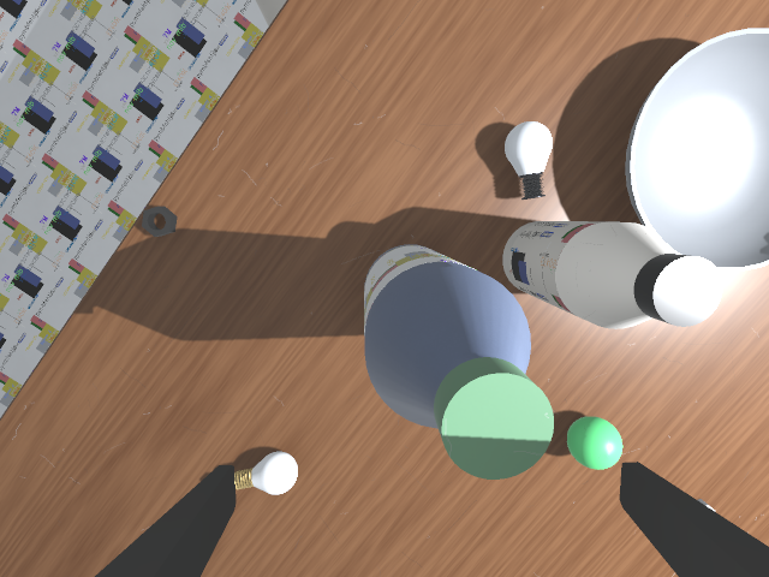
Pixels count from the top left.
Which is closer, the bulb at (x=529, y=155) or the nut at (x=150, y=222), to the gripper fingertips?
the bulb
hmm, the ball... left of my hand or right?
right
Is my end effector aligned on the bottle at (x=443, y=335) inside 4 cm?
yes
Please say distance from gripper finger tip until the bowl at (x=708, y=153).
approx. 34.9 cm
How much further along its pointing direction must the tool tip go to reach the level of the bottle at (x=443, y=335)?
approx. 3.8 cm
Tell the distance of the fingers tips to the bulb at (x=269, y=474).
approx. 24.9 cm
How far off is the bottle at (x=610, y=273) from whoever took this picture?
approx. 20.5 cm
